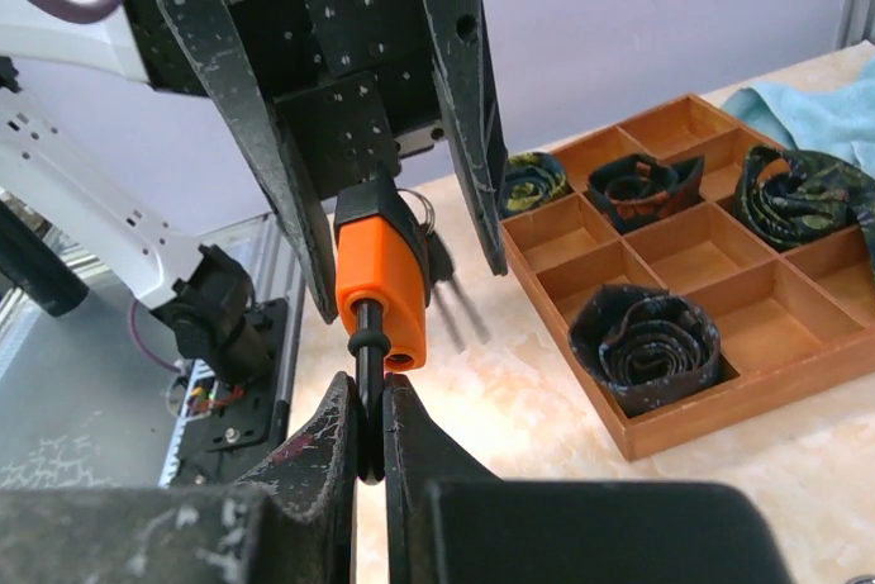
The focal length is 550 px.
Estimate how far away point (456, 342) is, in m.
0.54
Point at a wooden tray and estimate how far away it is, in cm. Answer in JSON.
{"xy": [790, 303], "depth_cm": 42.3}
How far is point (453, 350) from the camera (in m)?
0.53
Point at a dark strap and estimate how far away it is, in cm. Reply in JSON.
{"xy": [645, 341], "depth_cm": 41.8}
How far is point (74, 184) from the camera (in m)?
0.42
